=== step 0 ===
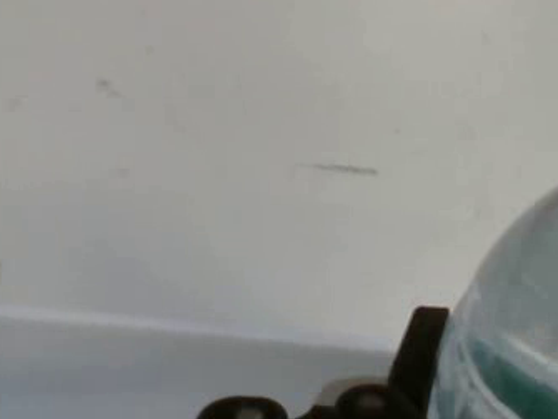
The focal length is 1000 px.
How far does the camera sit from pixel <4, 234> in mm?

370

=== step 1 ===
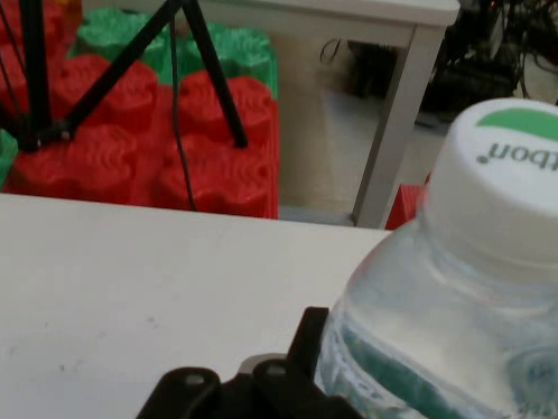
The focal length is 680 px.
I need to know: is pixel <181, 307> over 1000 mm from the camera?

no

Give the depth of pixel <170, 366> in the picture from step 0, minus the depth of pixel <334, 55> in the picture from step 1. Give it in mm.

-1858

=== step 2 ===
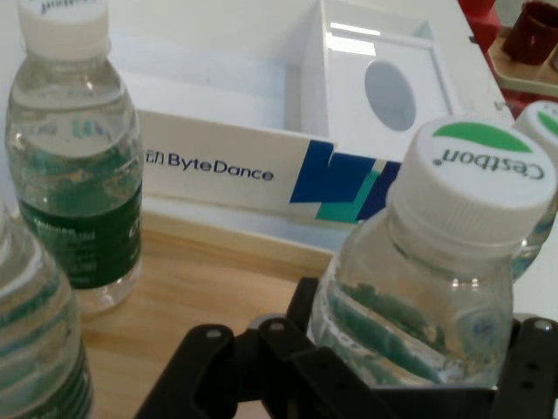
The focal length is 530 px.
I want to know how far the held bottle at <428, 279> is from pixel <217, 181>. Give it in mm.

262

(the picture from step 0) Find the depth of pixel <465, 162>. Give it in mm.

422

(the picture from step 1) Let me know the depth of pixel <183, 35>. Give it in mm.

997

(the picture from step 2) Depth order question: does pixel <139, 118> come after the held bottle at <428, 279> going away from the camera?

yes

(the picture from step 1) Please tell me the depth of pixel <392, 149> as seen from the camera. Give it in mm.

1218

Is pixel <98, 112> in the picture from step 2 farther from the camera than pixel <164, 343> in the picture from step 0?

no

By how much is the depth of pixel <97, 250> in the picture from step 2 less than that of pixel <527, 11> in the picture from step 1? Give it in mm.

1994

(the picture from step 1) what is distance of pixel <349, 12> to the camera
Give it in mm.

1036

